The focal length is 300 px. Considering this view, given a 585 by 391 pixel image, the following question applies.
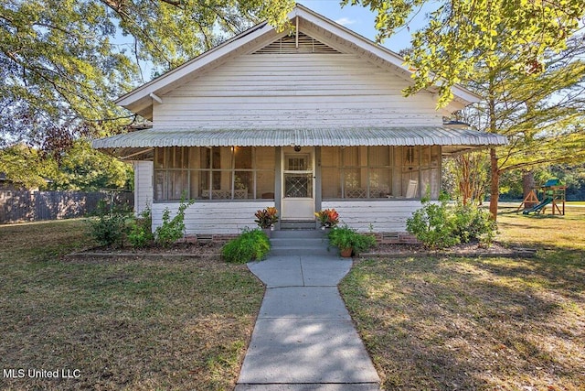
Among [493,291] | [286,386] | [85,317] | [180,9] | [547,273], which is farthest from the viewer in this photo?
[180,9]

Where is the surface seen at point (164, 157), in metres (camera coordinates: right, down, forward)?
(-3.89, -1.14, 9.01)

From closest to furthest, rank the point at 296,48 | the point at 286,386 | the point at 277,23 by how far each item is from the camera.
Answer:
the point at 286,386
the point at 277,23
the point at 296,48

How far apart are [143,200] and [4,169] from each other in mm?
5450

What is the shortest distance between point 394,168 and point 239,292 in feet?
20.3

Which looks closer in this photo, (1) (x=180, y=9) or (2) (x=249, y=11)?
(2) (x=249, y=11)

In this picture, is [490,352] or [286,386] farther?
[490,352]

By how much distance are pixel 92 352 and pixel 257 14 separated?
919 cm

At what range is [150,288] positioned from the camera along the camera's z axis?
5098 mm

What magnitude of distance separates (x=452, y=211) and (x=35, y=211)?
22416mm

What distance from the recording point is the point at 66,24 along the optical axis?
11.5 meters

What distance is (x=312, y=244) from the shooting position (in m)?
7.96

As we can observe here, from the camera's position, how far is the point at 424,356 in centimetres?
304

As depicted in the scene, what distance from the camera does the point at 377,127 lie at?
8.91 metres

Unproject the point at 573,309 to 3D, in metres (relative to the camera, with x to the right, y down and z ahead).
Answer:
(4.10, 1.65, 4.31)

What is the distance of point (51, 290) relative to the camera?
16.6 ft

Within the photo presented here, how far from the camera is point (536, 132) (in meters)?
11.3

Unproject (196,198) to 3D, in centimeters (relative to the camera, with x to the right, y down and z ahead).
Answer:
(-305, 9, 941)

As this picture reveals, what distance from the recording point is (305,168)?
388 inches

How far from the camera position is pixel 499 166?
43.1 feet

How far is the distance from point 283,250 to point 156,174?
4.55 meters

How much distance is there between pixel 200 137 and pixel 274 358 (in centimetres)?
628

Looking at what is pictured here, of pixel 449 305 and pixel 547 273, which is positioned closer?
pixel 449 305
